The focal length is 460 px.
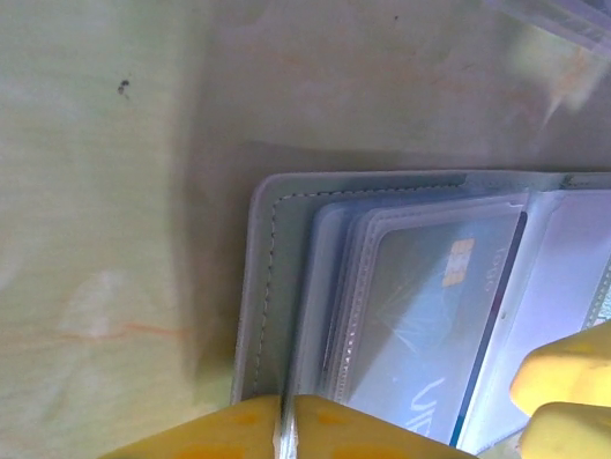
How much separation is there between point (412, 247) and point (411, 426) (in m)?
0.05

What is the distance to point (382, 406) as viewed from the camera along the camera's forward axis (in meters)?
0.10

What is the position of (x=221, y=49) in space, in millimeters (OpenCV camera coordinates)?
(-13, -27, 68)

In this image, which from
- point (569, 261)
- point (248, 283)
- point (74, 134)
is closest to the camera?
point (74, 134)

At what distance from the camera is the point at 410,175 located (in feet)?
0.32

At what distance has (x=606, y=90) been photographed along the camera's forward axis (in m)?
0.14

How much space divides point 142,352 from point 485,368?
10.1 cm

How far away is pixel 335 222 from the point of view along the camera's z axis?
0.267 ft

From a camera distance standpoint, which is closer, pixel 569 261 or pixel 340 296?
pixel 340 296

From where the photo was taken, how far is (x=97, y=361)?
0.07 metres

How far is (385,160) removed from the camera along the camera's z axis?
3.75 inches

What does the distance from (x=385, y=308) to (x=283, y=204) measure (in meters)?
0.03

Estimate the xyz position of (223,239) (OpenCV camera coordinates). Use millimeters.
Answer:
(-14, 2, 79)

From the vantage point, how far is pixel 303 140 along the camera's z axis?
8.2cm

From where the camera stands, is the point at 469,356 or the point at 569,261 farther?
the point at 569,261

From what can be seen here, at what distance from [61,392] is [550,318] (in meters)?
0.14

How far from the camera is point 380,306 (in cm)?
9.1

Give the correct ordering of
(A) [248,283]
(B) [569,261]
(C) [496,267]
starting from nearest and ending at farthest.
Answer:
(A) [248,283]
(C) [496,267]
(B) [569,261]

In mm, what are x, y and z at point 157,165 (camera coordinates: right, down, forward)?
(-22, -10, 68)

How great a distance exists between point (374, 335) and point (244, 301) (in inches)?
1.13

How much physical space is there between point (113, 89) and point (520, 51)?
0.09m

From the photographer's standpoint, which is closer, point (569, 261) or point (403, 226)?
point (403, 226)

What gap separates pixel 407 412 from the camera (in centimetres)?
11.2
